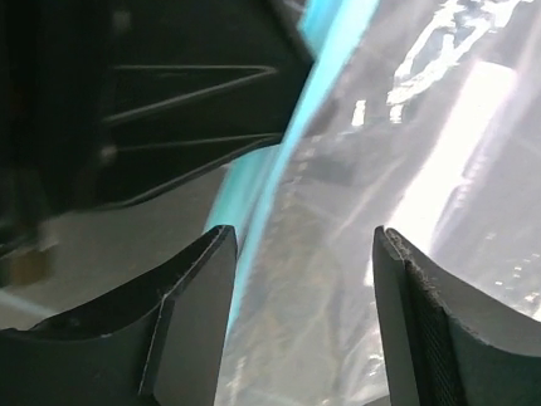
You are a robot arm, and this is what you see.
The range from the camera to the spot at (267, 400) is 0.282 m.
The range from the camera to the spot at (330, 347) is 0.289 m.
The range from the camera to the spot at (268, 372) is 0.280 m.
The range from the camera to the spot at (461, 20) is 0.322 m.
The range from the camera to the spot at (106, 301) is 0.090 m.
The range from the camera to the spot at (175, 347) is 0.087 m.
